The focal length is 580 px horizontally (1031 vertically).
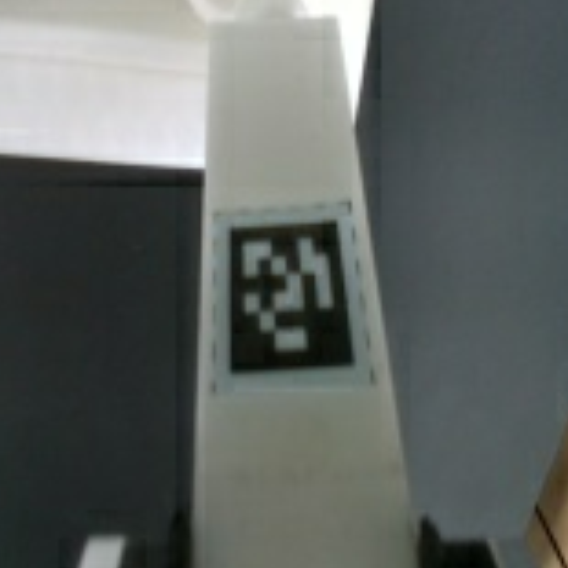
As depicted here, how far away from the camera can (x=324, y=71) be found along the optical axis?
0.112m

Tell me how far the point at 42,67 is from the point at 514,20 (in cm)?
17.3

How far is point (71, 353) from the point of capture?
0.264m

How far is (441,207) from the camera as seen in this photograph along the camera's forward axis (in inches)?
10.11

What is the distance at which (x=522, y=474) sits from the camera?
13.25 inches

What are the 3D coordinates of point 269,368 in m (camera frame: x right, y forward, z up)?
(-0.002, 0.087, -0.007)

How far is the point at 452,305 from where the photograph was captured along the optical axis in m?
0.280

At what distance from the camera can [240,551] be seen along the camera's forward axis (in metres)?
0.077

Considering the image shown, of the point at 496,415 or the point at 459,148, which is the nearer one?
the point at 459,148

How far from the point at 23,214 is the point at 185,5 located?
0.295 ft

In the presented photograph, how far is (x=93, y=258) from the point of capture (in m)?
0.246

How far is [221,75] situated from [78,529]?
24.3cm

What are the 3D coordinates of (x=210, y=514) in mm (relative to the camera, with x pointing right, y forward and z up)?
(-10, 79, -18)

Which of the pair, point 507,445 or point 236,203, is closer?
point 236,203

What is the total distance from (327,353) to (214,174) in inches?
1.13

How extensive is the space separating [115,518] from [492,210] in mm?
210

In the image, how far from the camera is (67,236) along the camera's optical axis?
0.786 ft

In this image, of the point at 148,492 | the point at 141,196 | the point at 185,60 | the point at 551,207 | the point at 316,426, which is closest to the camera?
the point at 316,426

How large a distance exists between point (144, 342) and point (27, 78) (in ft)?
0.330

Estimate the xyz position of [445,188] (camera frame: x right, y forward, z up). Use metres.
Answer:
(0.070, 0.253, 0.023)

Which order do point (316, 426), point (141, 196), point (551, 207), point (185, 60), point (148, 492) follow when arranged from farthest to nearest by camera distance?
point (148, 492) > point (551, 207) > point (141, 196) > point (185, 60) > point (316, 426)

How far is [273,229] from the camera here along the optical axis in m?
0.097

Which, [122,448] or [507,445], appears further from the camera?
[507,445]
